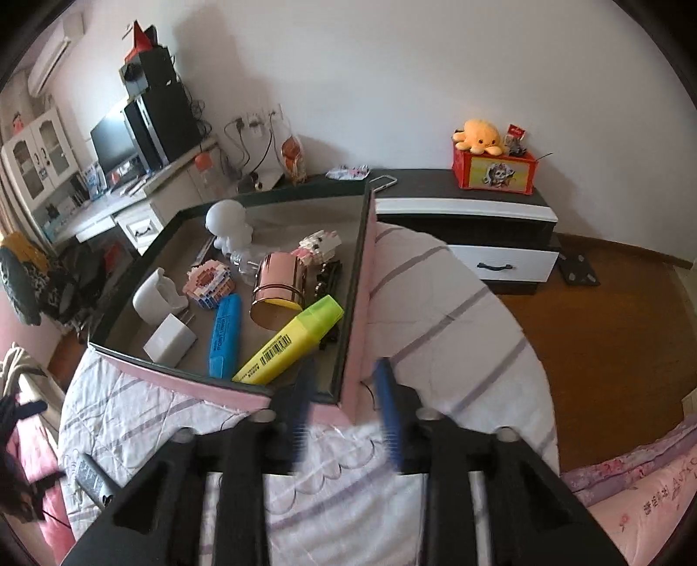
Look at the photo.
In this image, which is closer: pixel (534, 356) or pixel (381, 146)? Pixel (534, 356).
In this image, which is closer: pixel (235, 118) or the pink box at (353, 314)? The pink box at (353, 314).
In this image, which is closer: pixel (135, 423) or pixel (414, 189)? Pixel (135, 423).
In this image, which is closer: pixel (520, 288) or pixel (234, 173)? Pixel (520, 288).
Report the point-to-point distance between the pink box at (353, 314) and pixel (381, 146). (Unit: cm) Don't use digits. One hundred eleven centimetres.
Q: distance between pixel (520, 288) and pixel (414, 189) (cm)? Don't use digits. Sixty-three centimetres.
